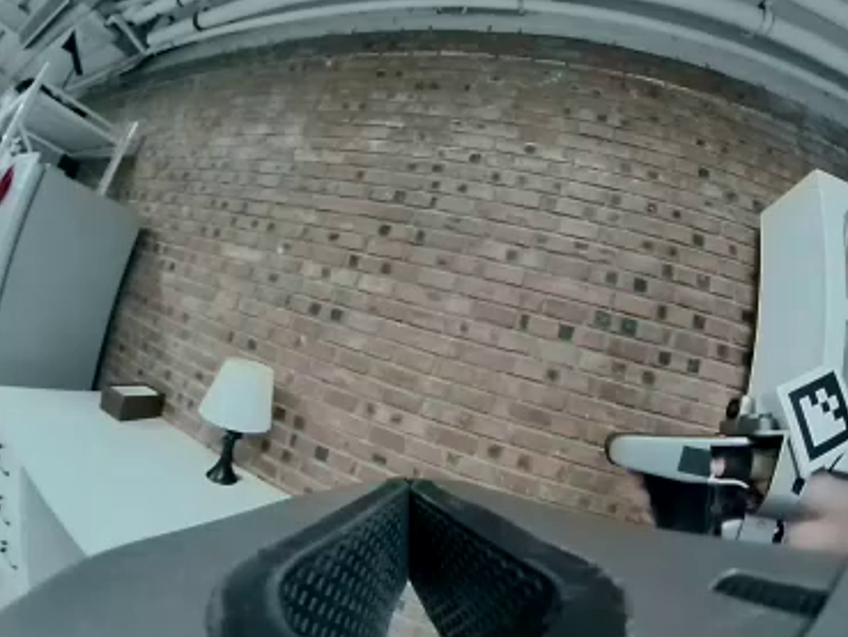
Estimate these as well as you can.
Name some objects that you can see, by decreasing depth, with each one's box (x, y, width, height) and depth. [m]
1. brown tissue box: [101, 384, 62, 37]; 1.006 m
2. white table lamp: [198, 359, 75, 126]; 0.880 m

